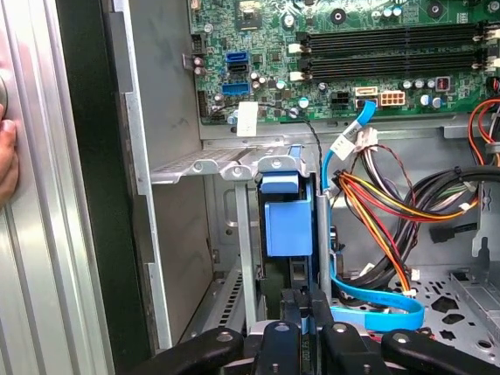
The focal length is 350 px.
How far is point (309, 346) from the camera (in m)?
0.127
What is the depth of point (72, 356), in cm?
37.2
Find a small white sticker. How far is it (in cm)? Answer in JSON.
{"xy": [247, 107], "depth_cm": 23.6}
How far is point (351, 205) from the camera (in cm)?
25.7
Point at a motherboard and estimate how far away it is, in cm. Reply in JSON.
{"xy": [311, 38], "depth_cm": 27.4}
